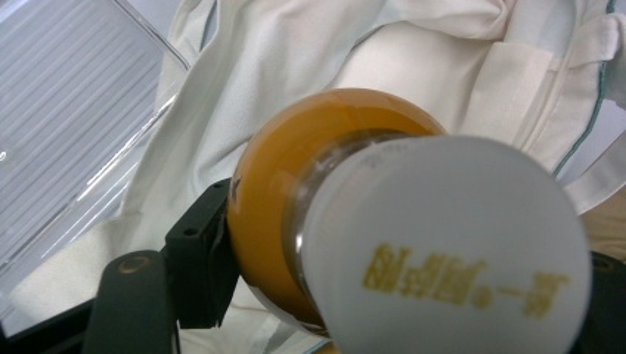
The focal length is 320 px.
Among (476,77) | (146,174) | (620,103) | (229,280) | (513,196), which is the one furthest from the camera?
(476,77)

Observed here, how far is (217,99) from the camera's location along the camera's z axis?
16.2 cm

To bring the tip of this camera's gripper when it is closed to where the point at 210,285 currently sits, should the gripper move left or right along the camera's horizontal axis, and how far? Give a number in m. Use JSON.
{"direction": "left", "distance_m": 0.037}

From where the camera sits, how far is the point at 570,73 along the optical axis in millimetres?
184

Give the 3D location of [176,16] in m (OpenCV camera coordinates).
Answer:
(-0.093, -0.110, 0.220)

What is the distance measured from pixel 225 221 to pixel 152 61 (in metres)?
0.177

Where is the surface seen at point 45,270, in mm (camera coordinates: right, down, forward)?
(-104, 37, 123)

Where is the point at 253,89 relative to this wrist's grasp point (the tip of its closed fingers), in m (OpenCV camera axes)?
(-0.040, -0.050, 0.047)

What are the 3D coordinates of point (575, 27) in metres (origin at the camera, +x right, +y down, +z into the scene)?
(0.156, -0.088, 0.188)

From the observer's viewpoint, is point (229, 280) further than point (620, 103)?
No

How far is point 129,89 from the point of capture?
0.717 ft

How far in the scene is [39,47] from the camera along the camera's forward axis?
0.209 meters

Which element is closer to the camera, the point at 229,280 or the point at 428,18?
the point at 229,280

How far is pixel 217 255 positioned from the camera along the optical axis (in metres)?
0.087

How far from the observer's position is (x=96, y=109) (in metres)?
0.216

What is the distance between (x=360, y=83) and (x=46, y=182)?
23.0 centimetres

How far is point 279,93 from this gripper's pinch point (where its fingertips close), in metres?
0.087

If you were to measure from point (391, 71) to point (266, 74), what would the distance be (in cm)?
11.8

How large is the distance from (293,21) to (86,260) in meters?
0.143

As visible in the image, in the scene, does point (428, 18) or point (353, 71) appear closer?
point (428, 18)

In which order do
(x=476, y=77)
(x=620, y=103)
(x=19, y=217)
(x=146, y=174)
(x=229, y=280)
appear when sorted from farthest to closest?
(x=476, y=77) > (x=19, y=217) > (x=620, y=103) > (x=146, y=174) > (x=229, y=280)

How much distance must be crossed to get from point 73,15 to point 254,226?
22.6 centimetres

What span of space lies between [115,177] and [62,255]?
108 millimetres

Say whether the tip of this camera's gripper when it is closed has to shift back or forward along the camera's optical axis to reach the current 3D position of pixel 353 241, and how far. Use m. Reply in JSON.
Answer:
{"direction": "back", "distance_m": 0.061}

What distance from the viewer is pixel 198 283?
8.2 cm

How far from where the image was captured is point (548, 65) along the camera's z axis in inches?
7.59

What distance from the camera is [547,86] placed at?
193 millimetres
